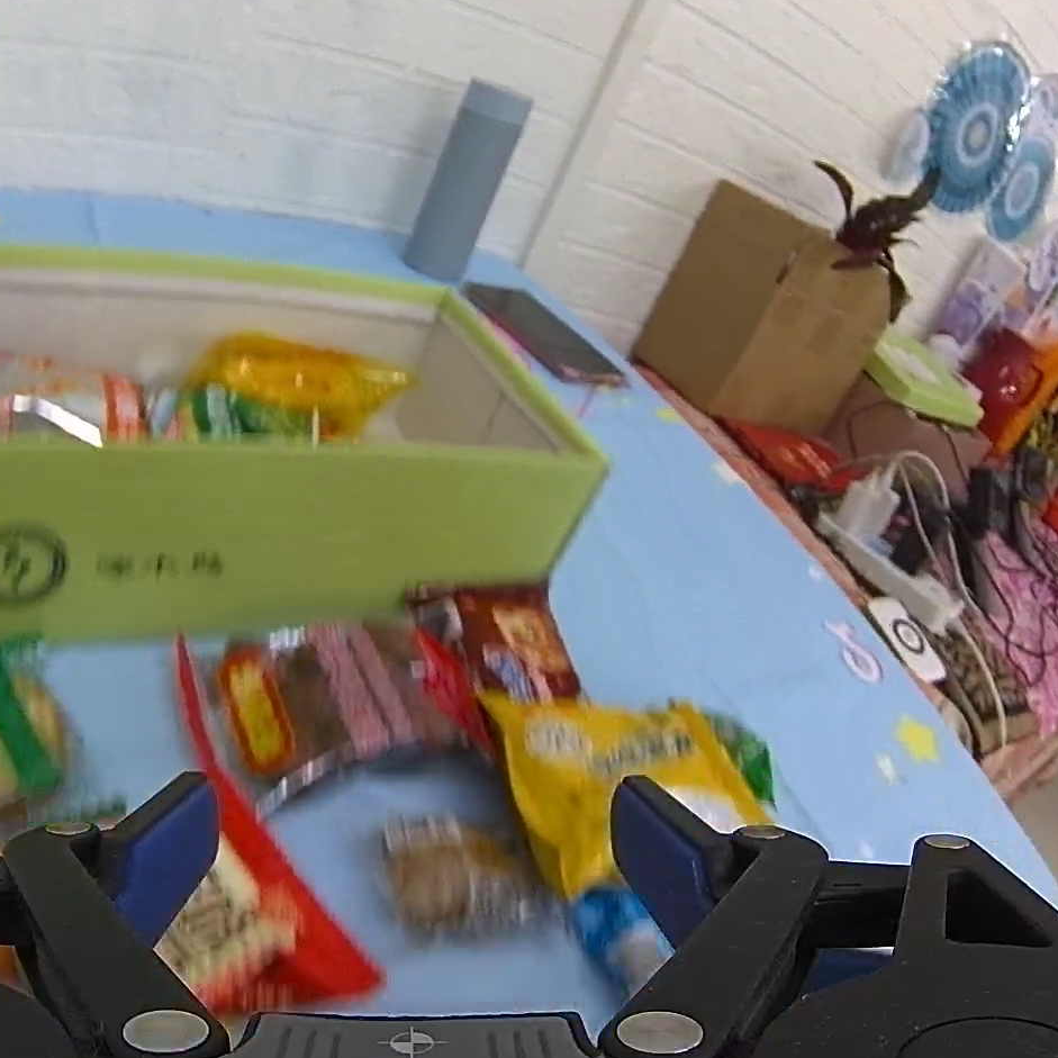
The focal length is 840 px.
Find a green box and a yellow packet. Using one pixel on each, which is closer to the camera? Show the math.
Green box: at (57, 539), depth: about 25.4 cm
Yellow packet: at (338, 386), depth: about 39.9 cm
Comparison: 25.4 < 39.9
Answer: green box
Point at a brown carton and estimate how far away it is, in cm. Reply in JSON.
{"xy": [757, 329], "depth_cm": 85.6}
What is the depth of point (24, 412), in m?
0.299
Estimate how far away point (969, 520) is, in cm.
86.0
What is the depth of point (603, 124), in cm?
76.3
